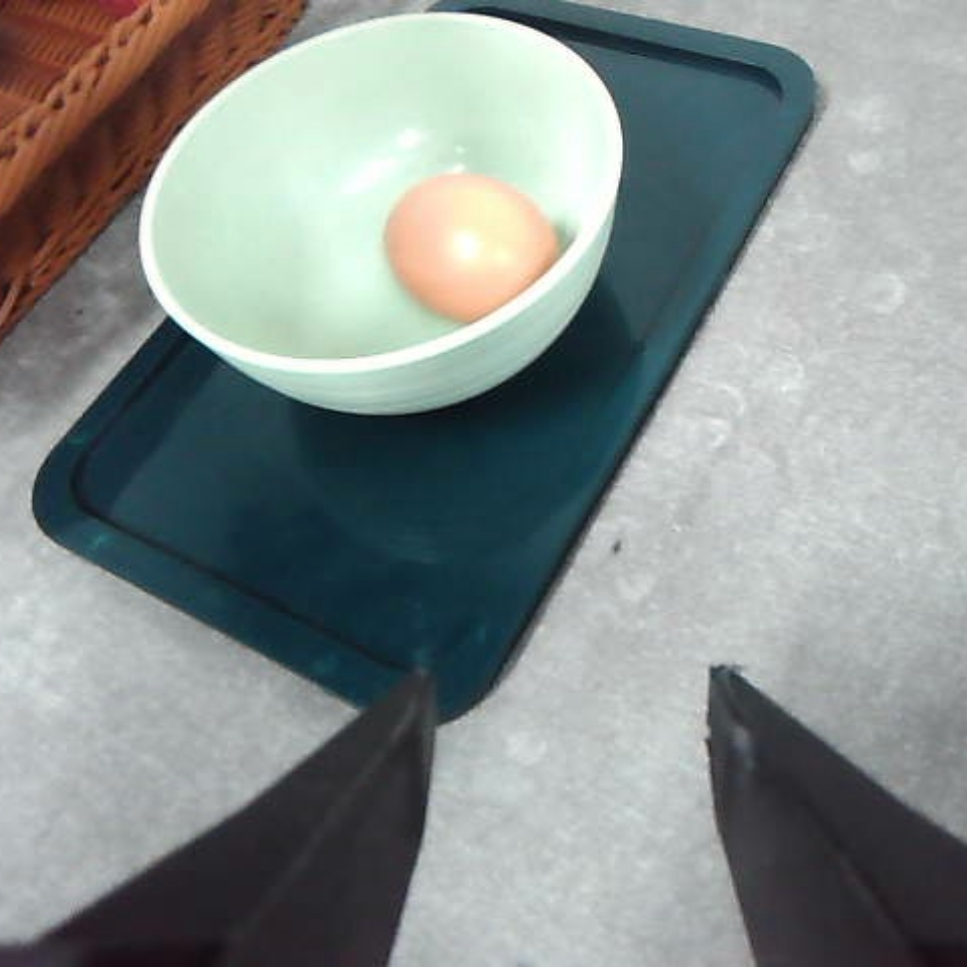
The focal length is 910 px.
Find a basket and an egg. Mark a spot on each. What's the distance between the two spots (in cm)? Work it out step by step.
Basket: at (91, 91), depth ≈ 28.7 cm
Egg: at (466, 240), depth ≈ 26.5 cm
Gap across the image ≈ 13.1 cm
Depth gap = 28.7 − 26.5 = 2.2 cm
Straight-line distance = √(gap across the image² + depth gap²) = √(13.1² + 2.2²) = 13.3 cm
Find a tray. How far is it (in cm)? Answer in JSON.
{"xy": [369, 548], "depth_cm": 26.1}
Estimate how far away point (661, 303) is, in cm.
28.8
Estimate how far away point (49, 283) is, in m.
0.327
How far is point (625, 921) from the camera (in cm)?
21.1
